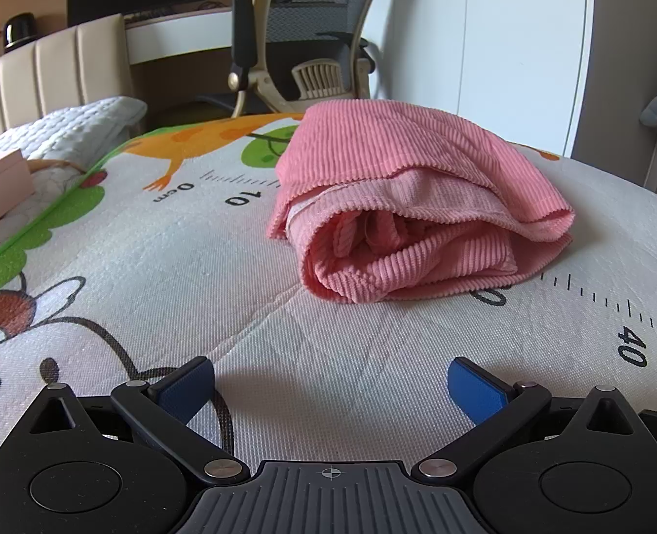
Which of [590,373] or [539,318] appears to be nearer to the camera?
[590,373]

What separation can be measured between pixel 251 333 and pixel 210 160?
0.282 metres

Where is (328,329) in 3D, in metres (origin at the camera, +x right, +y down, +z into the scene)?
(0.000, 0.030, 0.175)

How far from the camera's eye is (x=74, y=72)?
3.145ft

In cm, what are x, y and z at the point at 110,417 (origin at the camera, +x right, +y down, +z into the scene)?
(-5.9, 4.0, 8.0)

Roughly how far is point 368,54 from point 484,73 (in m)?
0.582

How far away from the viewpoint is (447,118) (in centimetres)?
27.8

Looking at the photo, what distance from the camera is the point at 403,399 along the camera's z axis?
0.142 m

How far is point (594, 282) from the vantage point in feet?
0.648

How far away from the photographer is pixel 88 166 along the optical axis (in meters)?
0.574

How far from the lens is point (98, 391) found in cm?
14.1

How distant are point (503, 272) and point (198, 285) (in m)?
0.176

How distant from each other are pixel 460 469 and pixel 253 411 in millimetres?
99

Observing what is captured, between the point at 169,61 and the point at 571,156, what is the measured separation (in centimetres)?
150.0

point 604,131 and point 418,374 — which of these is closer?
point 418,374

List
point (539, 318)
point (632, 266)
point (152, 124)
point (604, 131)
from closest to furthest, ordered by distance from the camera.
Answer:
point (539, 318) → point (632, 266) → point (604, 131) → point (152, 124)

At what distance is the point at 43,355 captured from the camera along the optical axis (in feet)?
0.510

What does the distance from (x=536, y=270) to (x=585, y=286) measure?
3.8 centimetres

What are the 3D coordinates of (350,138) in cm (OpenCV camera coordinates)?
(1.4, -8.3, 22.8)

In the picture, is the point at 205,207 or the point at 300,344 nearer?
the point at 300,344

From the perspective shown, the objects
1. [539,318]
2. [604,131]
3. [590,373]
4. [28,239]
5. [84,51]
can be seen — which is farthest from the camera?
[84,51]

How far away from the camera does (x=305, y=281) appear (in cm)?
17.7

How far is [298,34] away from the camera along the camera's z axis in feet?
2.992
